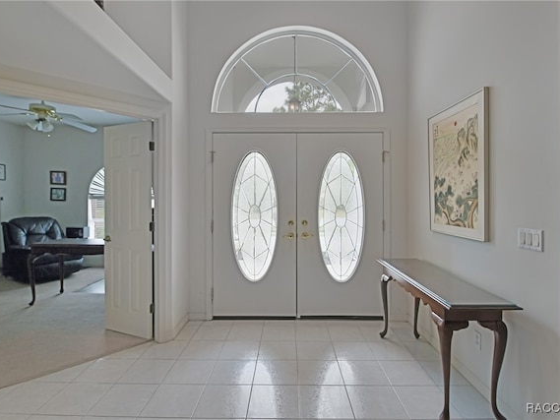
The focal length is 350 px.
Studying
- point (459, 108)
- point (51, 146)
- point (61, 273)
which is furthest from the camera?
point (51, 146)

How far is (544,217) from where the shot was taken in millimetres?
1780

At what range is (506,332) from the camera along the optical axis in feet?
6.34

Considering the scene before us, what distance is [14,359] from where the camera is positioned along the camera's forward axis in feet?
9.65

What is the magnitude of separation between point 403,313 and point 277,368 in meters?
1.76

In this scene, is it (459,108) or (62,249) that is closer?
(459,108)

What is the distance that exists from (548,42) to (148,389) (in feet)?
10.4

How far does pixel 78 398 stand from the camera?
235 cm

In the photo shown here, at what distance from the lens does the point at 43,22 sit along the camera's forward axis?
1.84 meters

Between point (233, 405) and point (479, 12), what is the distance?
10.2ft

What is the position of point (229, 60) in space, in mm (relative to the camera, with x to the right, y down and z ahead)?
(-553, -1653, 3859)

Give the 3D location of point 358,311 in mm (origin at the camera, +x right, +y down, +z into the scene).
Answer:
(873, 1122, 3846)

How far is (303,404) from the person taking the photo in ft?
7.39

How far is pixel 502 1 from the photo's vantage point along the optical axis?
214cm

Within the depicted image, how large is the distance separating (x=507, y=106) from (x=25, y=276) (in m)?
6.79

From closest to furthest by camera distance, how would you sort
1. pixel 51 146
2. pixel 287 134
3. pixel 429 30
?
pixel 429 30, pixel 287 134, pixel 51 146

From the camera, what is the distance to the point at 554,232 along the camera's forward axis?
1.71 metres

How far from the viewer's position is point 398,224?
3.80 meters

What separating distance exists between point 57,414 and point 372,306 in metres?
2.93

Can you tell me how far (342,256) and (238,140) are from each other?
1716 mm

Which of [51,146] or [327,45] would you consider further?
[51,146]

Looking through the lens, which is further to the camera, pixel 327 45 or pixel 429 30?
pixel 327 45

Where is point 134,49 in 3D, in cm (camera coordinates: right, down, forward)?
(-104, -114, 249)
